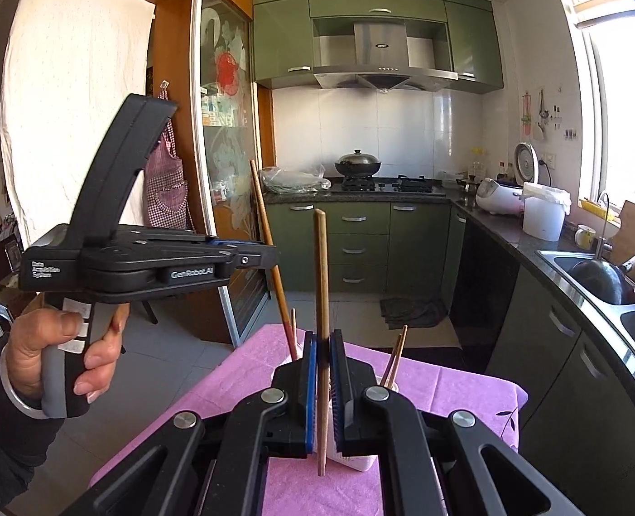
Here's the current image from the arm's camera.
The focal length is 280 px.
Measured from the camera, the paler chopstick located at (x=321, y=301) is 0.120 metres away.
Depth-wise, the spot at pixel (x=448, y=114) exceeds the pink cloth located at (x=334, y=509) by 1.632 metres.
Of the spot at pixel (x=524, y=427) and the spot at pixel (x=139, y=213), the shallower in depth is the spot at pixel (x=524, y=427).
The estimated depth of the spot at pixel (x=292, y=485) from the camera is 0.298 metres.
The spot at pixel (x=150, y=278) is at a depth of 0.114 metres.
Measured in 3D, the distance from the spot at pixel (x=150, y=278) to the pink cloth located at (x=334, y=509) is 0.371 metres.
